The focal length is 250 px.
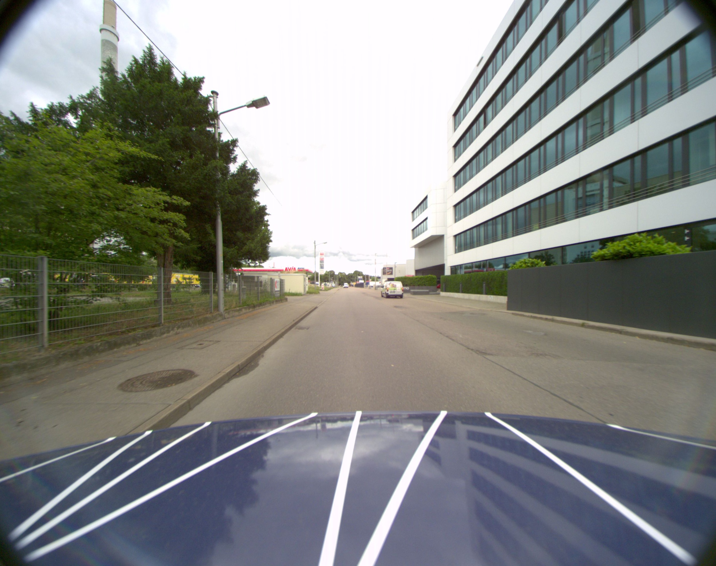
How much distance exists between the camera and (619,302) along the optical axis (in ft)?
23.1

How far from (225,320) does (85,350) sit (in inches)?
193

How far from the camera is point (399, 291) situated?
2488 centimetres

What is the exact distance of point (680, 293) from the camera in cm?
577

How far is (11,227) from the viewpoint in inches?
175

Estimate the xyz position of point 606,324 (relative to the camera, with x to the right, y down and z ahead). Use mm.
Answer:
(7268, 1140, 7390)

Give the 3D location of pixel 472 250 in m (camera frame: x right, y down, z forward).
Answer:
(11.43, -3.61, 25.48)

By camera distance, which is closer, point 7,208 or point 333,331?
point 7,208

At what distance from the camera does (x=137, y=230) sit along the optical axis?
19.5 ft

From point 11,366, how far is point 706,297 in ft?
41.8

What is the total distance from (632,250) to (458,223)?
22.9 metres

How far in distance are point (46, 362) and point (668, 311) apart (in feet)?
41.4

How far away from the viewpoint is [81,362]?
14.7 ft

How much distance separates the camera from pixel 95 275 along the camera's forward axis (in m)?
6.04

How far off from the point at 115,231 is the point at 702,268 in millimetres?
13840

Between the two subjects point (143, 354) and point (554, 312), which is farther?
point (554, 312)

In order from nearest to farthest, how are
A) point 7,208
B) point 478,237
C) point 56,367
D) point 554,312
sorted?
point 56,367 → point 7,208 → point 554,312 → point 478,237

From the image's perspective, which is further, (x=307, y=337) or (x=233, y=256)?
(x=233, y=256)

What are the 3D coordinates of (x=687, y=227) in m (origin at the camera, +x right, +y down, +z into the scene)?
(12.44, -2.22, 9.55)

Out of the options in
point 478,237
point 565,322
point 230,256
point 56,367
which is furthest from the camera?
point 478,237

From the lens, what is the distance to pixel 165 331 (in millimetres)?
6627

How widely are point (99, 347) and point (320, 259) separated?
63.6 metres

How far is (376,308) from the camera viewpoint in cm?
1599
